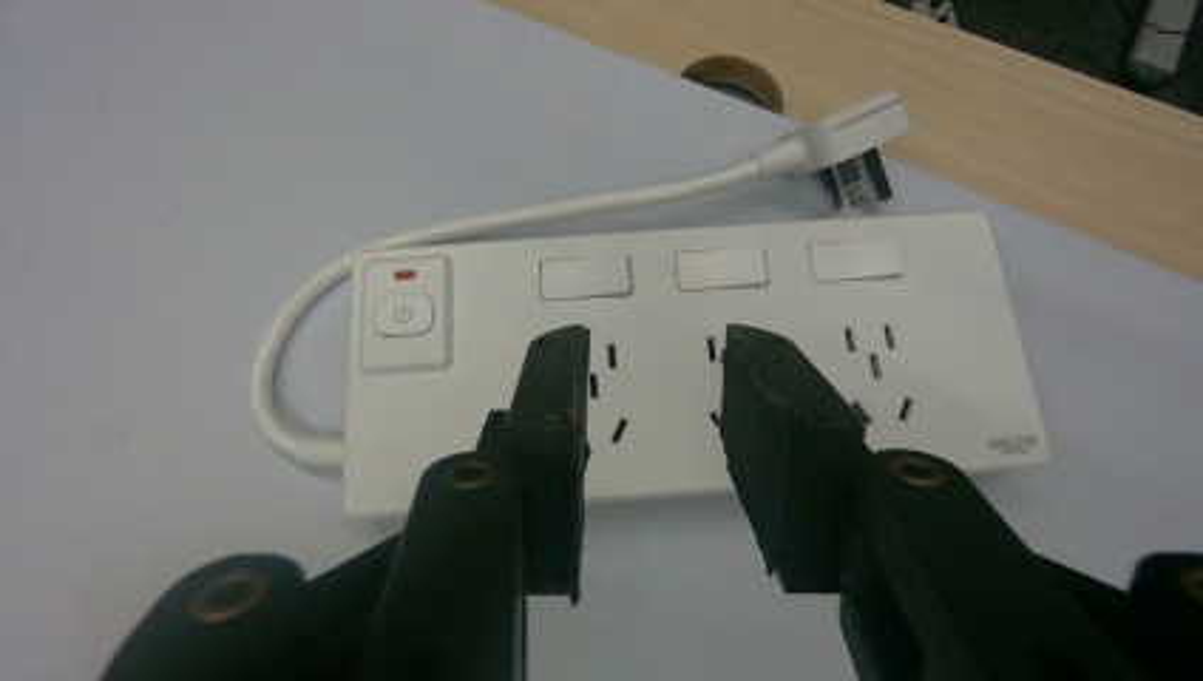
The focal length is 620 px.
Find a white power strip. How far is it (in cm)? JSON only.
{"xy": [878, 290], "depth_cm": 19.8}
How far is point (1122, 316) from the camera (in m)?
0.223
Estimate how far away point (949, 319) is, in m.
0.195
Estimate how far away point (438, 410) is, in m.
0.189
